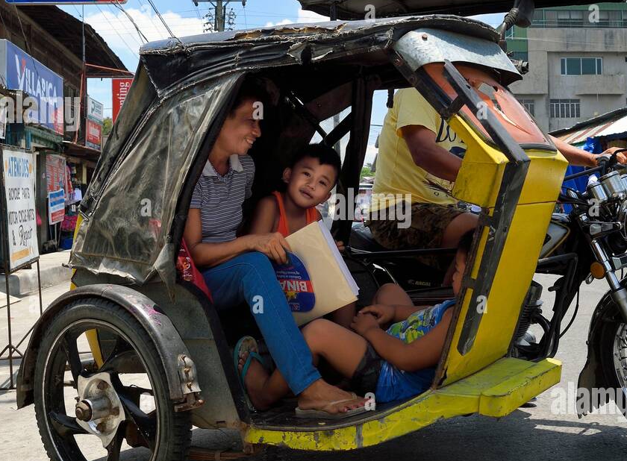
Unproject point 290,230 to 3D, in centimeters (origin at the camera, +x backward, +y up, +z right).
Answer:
(-385, 0, -11)

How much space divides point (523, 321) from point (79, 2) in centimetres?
1397

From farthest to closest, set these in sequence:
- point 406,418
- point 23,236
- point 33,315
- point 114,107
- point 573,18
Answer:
point 573,18, point 114,107, point 33,315, point 23,236, point 406,418

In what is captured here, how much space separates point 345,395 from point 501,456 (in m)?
1.04

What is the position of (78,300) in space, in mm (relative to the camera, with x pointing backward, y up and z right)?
(-3475, -311, -1042)

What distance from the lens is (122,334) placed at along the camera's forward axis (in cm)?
328

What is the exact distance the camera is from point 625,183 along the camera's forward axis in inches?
146

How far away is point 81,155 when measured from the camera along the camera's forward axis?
94.4 ft

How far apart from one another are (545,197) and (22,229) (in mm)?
5963

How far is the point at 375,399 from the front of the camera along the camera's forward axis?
332 cm

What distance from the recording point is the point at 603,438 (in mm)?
3958

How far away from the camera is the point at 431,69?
3039 millimetres

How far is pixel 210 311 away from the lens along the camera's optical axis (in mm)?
3297

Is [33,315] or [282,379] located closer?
[282,379]

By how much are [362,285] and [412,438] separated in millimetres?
948

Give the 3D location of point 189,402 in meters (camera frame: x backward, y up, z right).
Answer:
(-3.12, -0.70, -0.50)

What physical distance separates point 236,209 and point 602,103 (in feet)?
188

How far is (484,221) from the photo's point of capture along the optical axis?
2.91 meters

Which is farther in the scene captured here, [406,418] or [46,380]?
[46,380]

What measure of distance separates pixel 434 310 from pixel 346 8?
3.02m

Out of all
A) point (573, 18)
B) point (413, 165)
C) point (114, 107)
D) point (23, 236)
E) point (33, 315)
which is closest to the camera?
point (413, 165)

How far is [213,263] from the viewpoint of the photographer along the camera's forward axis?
351 centimetres

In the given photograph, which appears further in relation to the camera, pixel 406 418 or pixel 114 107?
pixel 114 107
